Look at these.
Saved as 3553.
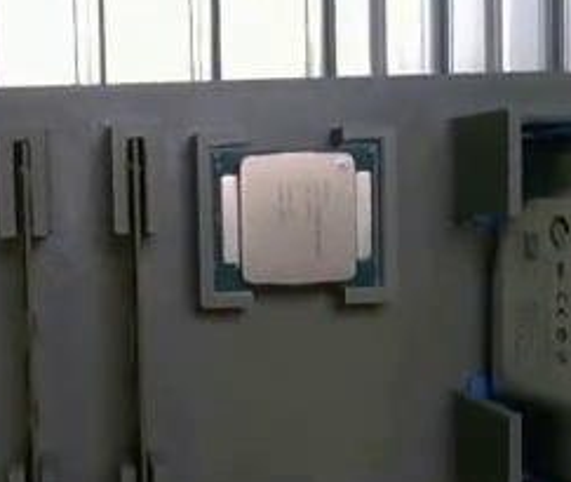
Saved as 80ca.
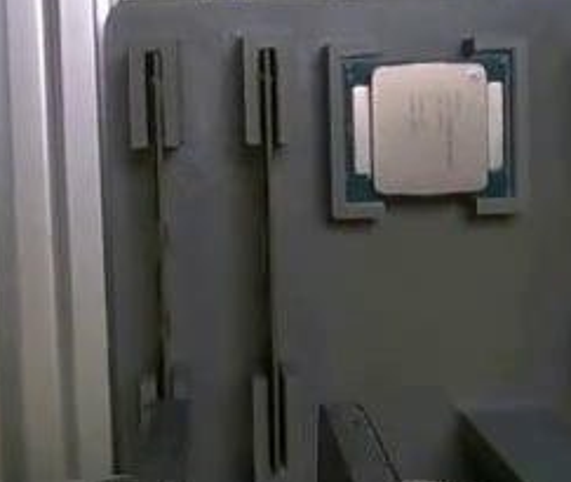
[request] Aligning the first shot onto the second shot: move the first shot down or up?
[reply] up
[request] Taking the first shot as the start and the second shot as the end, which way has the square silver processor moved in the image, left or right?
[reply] right
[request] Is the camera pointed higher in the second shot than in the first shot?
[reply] no
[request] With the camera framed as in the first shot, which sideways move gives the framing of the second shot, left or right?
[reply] left
